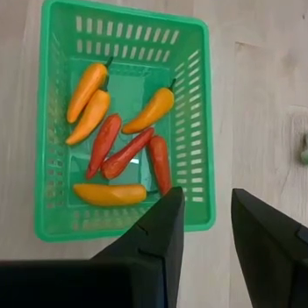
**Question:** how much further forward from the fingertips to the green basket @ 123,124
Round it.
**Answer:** 13 cm

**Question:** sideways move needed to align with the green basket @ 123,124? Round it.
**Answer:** Left: 6 cm

